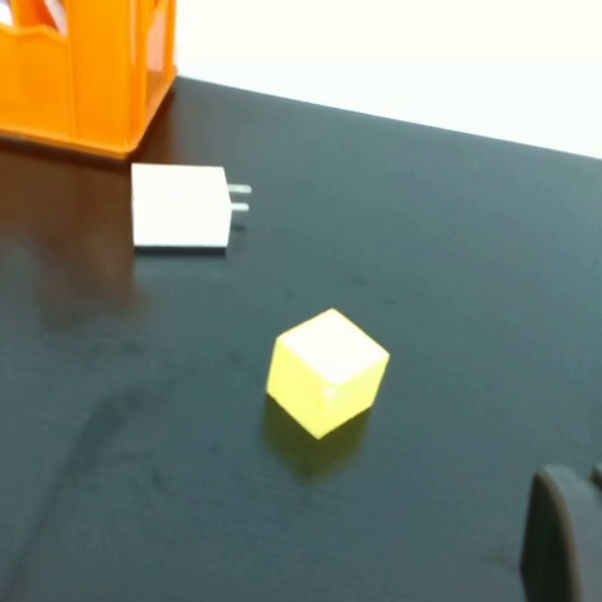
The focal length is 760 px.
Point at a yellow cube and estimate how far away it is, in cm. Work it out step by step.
Position in the image: (325, 371)
Edges: (287, 411), (362, 331)
Size in the image = √((362 - 287)² + (411 - 331)²) = 110 px
Actual size ≈ 5.0 cm
Distance = focal length × actual size / size in the image = 760 × 5.0 / 110 = 34.5 cm
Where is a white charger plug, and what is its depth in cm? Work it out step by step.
Position in the image: (182, 207)
Edges: (188, 248), (191, 166)
Size in the image = √((191 - 188)² + (248 - 166)²) = 82 px
Actual size ≈ 4.7 cm
Distance = focal length × actual size / size in the image = 760 × 4.7 / 82 = 43.6 cm
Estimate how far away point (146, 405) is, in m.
0.33
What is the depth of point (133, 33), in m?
0.43
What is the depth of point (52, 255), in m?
0.40
